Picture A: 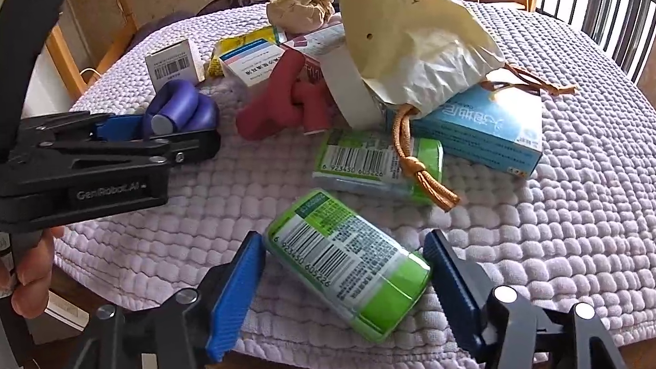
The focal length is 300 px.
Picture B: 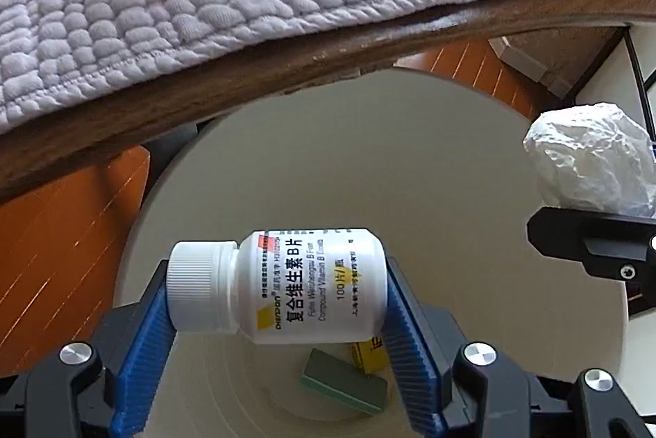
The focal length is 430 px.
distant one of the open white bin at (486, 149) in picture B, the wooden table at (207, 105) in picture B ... open white bin
